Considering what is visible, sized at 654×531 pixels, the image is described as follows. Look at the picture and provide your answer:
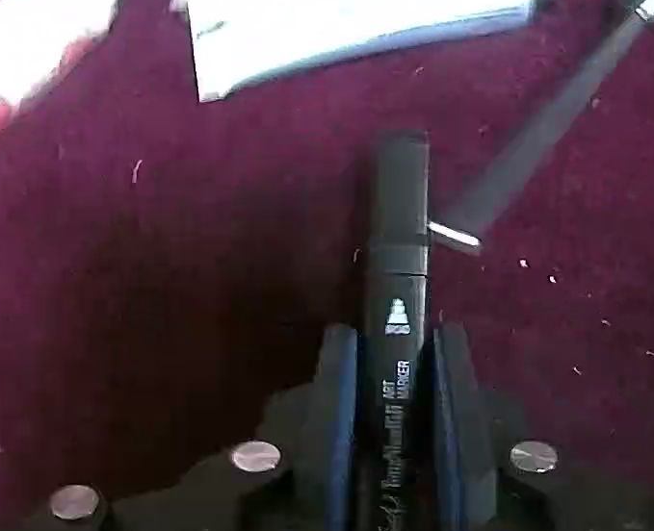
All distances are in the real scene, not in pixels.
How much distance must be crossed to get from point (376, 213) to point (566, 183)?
58 millimetres

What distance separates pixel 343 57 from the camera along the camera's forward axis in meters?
0.154

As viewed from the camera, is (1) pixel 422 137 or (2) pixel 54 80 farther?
(2) pixel 54 80

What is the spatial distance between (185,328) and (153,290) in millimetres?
13

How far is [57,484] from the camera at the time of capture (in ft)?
0.411

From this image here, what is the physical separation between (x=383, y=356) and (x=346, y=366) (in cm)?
1.3

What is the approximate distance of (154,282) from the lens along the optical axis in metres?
0.141

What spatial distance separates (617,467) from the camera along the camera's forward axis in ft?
0.406

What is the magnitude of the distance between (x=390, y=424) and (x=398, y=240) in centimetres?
3.8

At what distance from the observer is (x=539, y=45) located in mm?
163

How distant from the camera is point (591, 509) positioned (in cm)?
6.7

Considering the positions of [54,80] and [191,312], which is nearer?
[191,312]

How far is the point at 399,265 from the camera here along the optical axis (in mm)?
122

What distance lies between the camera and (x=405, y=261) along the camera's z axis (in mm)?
122

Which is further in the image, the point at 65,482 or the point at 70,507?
the point at 65,482

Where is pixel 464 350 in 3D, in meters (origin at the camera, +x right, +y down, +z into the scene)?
(0.025, 0.016, 0.108)

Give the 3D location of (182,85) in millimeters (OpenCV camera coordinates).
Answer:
(-42, -50, 160)

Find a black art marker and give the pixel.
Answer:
(398, 315)
